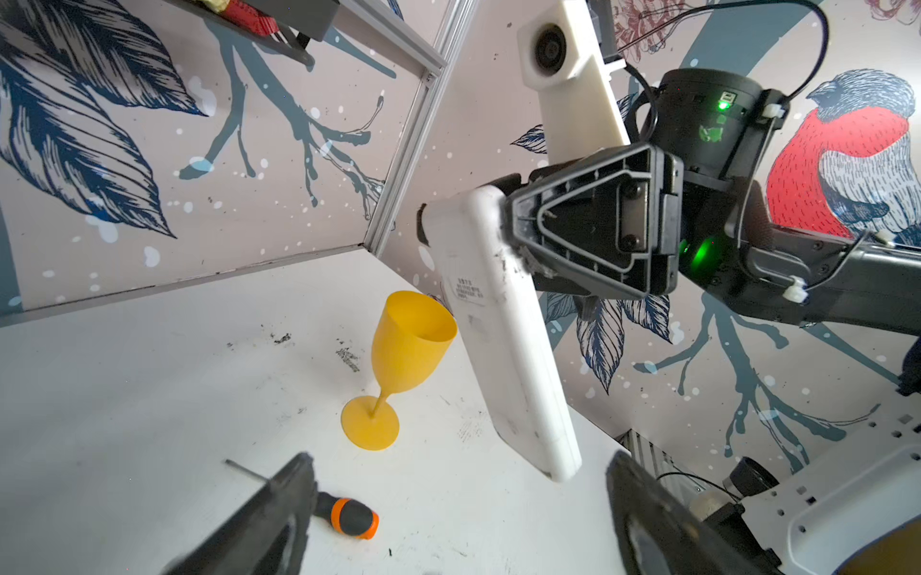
forward distance from fingertips along the gripper's pointing direction to the white remote control @ (502, 348) = 0.049 metres
pre-approach fingertip alignment for the white remote control @ (502, 348) = right by 0.020 metres, then up by 0.002 metres
